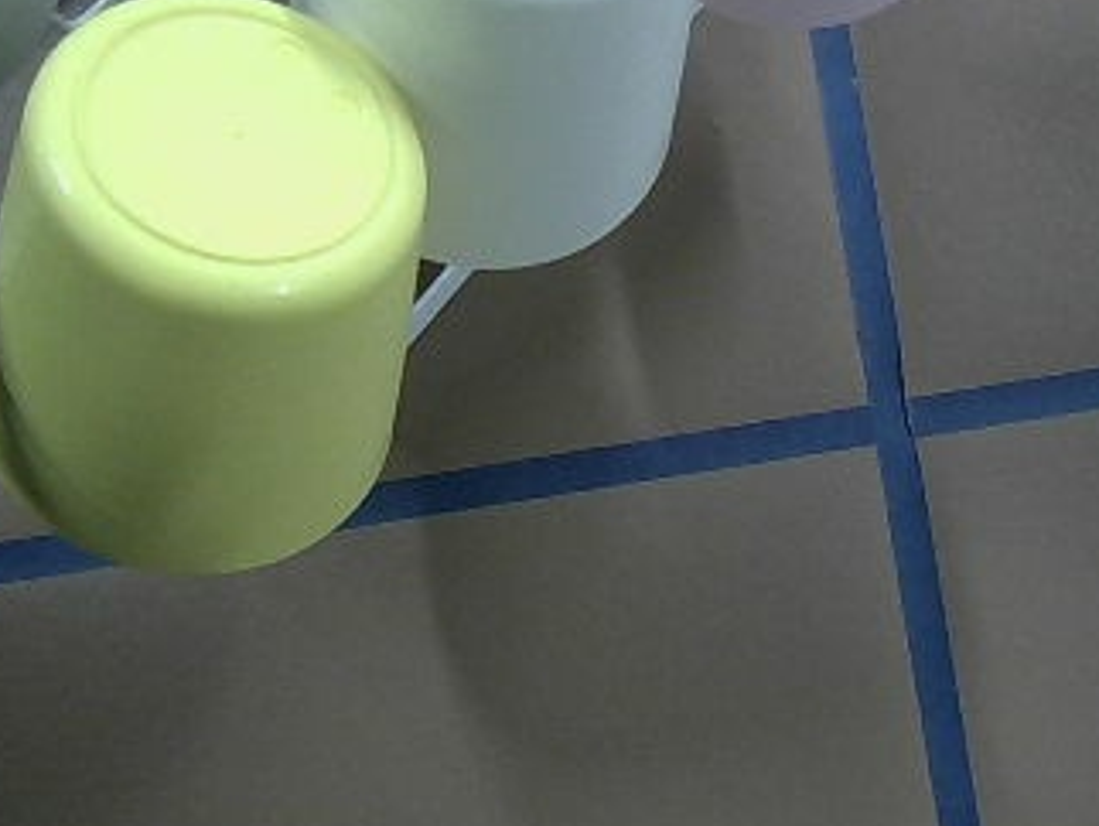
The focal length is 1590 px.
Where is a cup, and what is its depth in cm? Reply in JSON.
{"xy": [189, 353], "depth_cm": 23.2}
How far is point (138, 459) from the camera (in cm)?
25.4
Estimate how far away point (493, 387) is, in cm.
38.0
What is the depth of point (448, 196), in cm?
27.2
